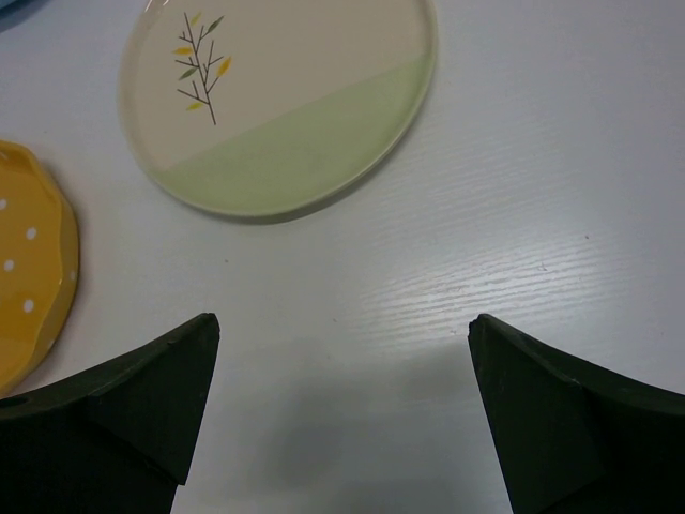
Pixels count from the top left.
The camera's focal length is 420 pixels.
### Should the hand be moved left or right to match up with the orange dotted plate at (x=39, y=235)?
Left

### Should the hand be moved left or right to match up with the cream plate at (x=258, y=106)?
Left

### How far does the TCP still need to travel forward to reach the level of the orange dotted plate at (x=39, y=235)?
11.6 cm

